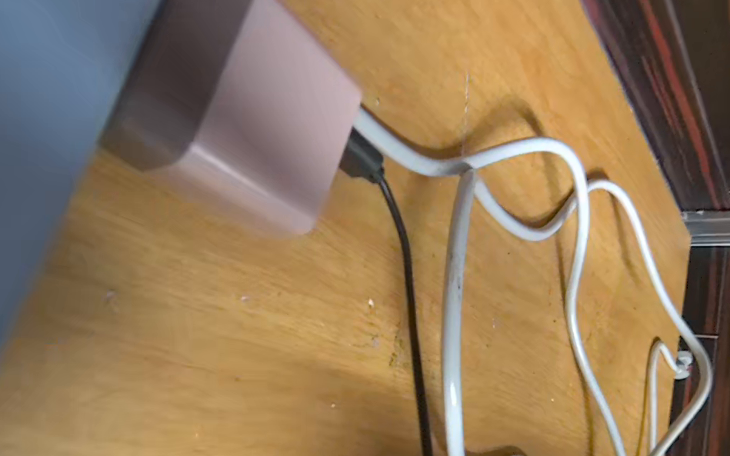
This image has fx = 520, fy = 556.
**Work out how far the pink charger seen at 251,109 is from the camera's viewpoint. Measure in cm. A rough figure will do. Tell me briefly.**
Roughly 11 centimetres.

**Which object lies further away from the lens, the spot at 549,228 or the spot at 397,222? Answer in a sentence.**
The spot at 549,228 is further away.

**In this picture, how far from the camera is the spot at 514,71? Measure in cm. A rough figure will do. Tell me briefly.**
28 centimetres.

**Estimate how far from the lens the spot at 27,346 is. Measure in cm. A rough figure will do. Answer in a sentence.**
The spot at 27,346 sits about 12 centimetres away.

**Which one is more distant from the lens: the spot at 425,178 or the spot at 334,13? Tell me briefly.**
the spot at 425,178

